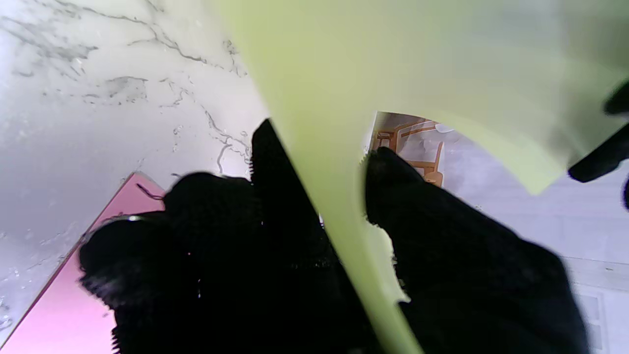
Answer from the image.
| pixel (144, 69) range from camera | 137 millimeters |
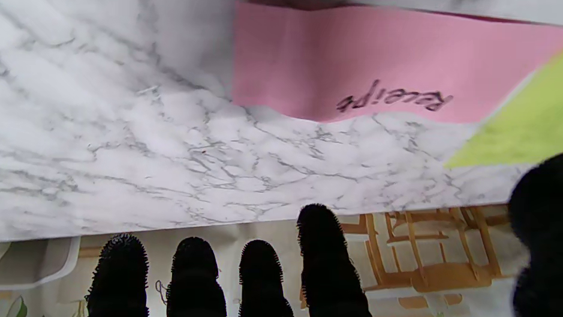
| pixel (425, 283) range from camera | 697 millimeters |
